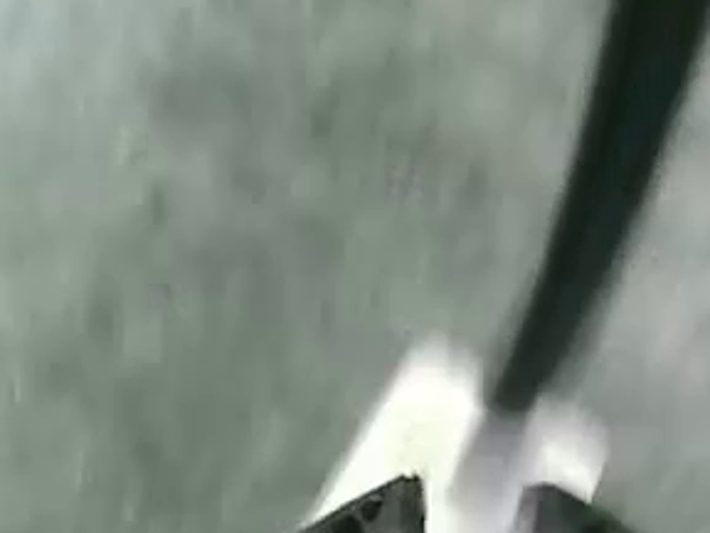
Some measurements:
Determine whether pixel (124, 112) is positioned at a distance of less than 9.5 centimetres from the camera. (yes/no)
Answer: No
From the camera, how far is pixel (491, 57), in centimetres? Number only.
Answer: 15.8
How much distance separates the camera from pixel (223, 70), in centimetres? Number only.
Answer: 16.1
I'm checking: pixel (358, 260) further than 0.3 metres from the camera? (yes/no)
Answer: No
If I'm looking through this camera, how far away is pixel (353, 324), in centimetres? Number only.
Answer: 15.8
